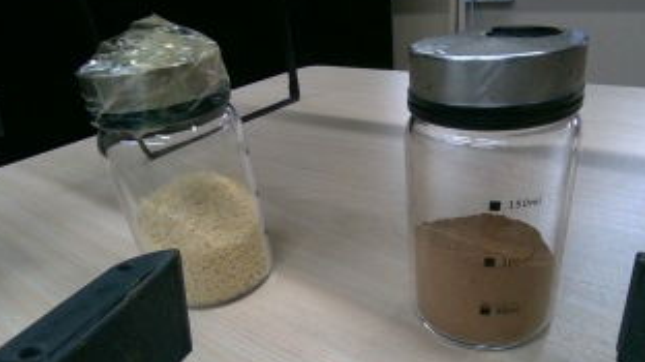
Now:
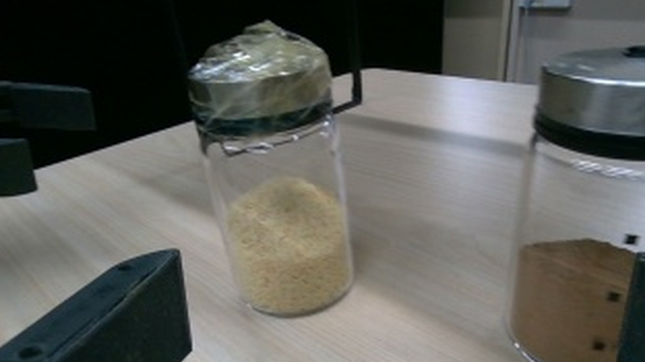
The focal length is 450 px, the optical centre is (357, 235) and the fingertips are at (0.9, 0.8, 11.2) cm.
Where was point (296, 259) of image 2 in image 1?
[206, 250]
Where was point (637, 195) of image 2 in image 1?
[502, 164]
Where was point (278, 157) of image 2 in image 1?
[175, 149]
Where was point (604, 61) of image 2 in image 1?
[463, 40]
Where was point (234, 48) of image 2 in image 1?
[124, 43]
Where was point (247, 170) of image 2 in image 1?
[150, 165]
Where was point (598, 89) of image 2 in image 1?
[450, 65]
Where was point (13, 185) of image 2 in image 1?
out of view
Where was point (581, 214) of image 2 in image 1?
[460, 187]
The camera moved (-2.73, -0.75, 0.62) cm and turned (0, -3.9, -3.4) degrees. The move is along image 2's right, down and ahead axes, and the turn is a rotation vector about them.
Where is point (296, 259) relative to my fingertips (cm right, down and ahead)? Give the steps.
In image 1: (206, 250)
Lens distortion: small
Without the rotation = (206, 250) rotated by (0, 3.9, 3.4) degrees = (239, 242)
Shift in x = 239 - 296 = -57 px
Pixels from centre = 239 - 357 = -118 px
Depth = (focal length * move right - pixels from centre * move ahead) / shift = (450 * (-2.73) - (-118) * 0.62) / (-57) = (-1228.5 - (-73.16)) / (-57) = -1155.34 / (-57) = 20.3 cm
Right of the camera = (x - centre x) * depth / focal length = (296 - 357) * 20.3 / 450 = -2.8 cm
Down from the camera = (y - centre y) * depth / focal length = (259 - 235) * 20.3 / 450 = 1.1 cm
From the fingertips = (right, down, depth) - fingertips = (-2.8, 1.1, 20.3) - (0.9, 0.8, 11.2) = (-3.7, 0.3, 9.1) cm
Between the fingers? no
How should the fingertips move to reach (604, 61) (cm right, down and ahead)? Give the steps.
In image 1: (463, 40)
Lens distortion: small
Without the rotation = (463, 40) rotated by (0, 3.9, 3.4) degrees = (508, 44)
Shift in x = 508 - 604 = -96 px
Pixels from centre = 508 - 357 = 151 px
Depth = (focal length * move right - pixels from centre * move ahead) / shift = (450 * (-2.73) - 151 * 0.62) / (-96) = (-1228.5 - 93.62) / (-96) = -1322.12 / (-96) = 13.8 cm
Right of the camera = (x - centre x) * depth / focal length = (604 - 357) * 13.8 / 450 = 7.6 cm
Down from the camera = (y - centre y) * depth / focal length = (61 - 235) * 13.8 / 450 = -5.3 cm
From the fingertips = (right, down, depth) - fingertips = (7.6, -5.3, 13.8) - (0.9, 0.8, 11.2) = (6.7, -6.1, 2.6) cm
Between the fingers? no
